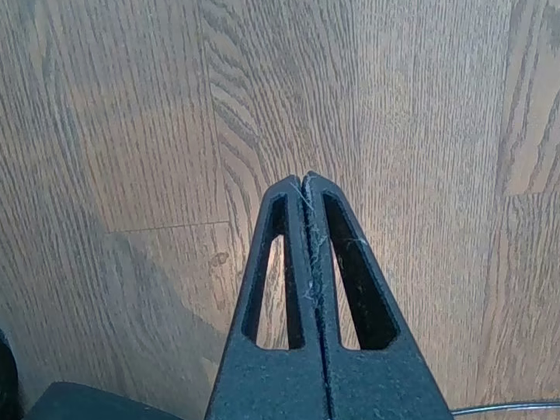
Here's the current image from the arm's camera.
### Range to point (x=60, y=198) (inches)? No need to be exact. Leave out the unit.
18

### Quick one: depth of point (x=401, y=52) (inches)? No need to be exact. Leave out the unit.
16

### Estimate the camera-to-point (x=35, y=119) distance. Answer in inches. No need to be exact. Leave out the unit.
17

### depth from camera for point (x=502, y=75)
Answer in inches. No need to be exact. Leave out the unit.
17

